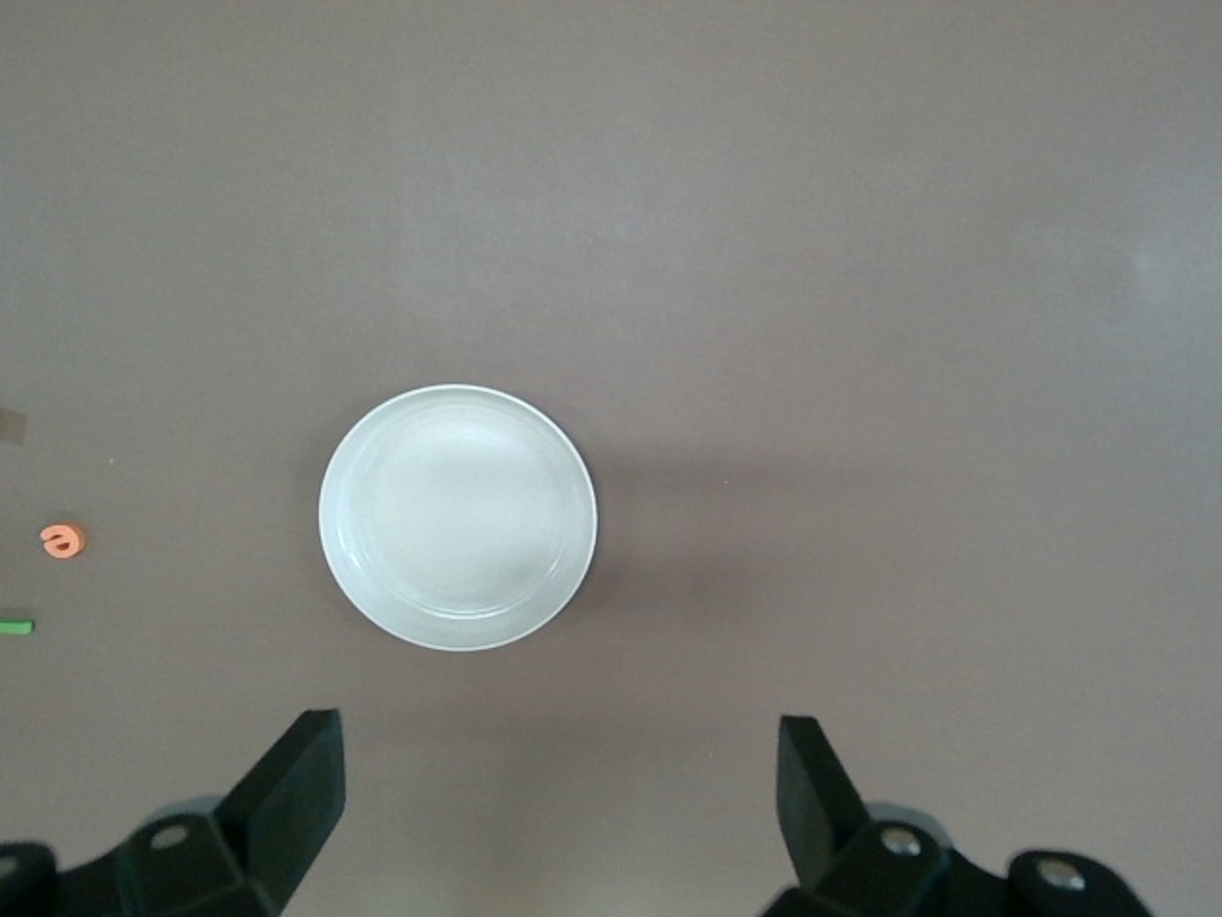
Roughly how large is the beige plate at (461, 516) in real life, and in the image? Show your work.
Physical size: about 19.8 cm
Edges: (319, 517), (598, 517)
Apparent size = 598 - 319 = 279 px
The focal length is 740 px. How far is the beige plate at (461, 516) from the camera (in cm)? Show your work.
Distance from the camera = focal length * physical size / apparent size = 740 * 19.8 / 279 = 52.5 cm
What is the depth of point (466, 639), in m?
0.55
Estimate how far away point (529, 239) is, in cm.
52.2
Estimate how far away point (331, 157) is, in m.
0.51
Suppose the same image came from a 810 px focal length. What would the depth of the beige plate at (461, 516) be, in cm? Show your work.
Distance from the camera = focal length * physical size / apparent size = 810 * 19.8 / 279 = 57.5 cm
